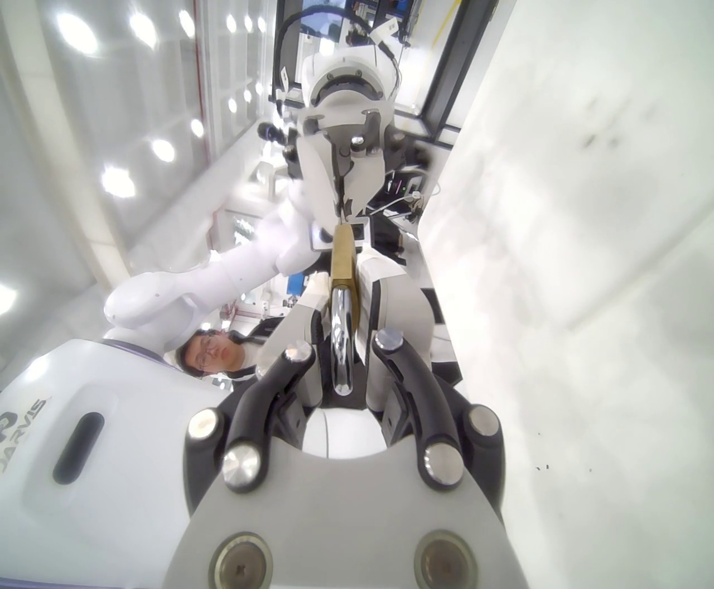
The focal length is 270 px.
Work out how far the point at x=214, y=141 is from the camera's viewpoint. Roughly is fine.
Approximately 195 in.
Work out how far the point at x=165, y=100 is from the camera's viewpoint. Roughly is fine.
Approximately 153 in.
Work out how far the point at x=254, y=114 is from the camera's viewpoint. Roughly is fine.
Approximately 219 in.
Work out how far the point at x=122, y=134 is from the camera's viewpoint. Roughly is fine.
Approximately 137 in.
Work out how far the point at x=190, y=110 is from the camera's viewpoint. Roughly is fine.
Approximately 171 in.
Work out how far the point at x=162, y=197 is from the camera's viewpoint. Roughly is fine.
Approximately 172 in.
